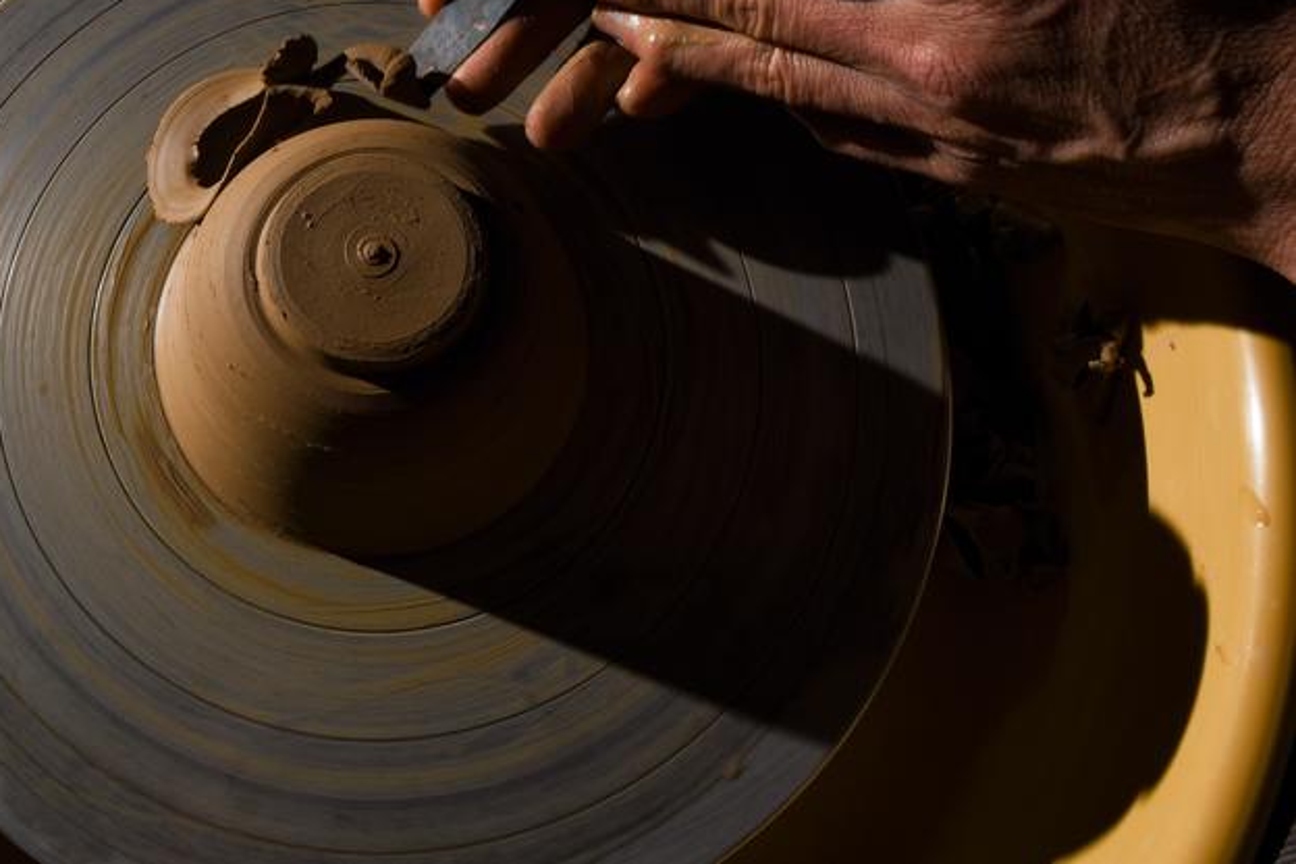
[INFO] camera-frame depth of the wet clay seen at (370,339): 0.516 m.
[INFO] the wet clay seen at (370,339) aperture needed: 0.110 m.
